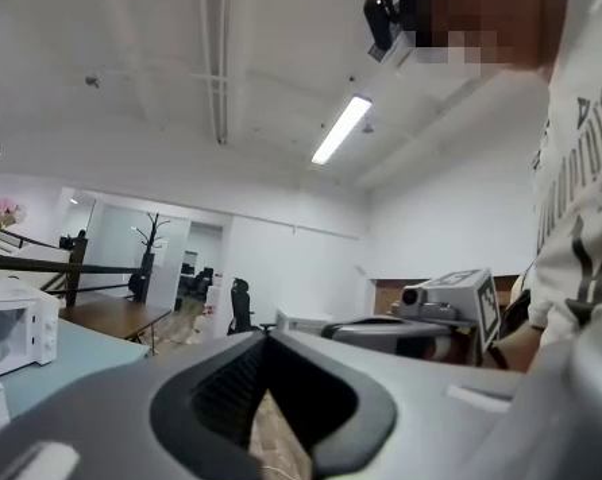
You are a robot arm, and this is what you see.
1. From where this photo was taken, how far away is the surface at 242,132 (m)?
3.111 m.
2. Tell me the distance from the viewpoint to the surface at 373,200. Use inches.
154.8 in.
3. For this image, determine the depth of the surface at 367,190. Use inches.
161.8 in.
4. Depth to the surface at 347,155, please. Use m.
3.297 m.
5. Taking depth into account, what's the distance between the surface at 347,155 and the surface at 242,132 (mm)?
1830 mm.
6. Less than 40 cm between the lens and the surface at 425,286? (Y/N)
Y.
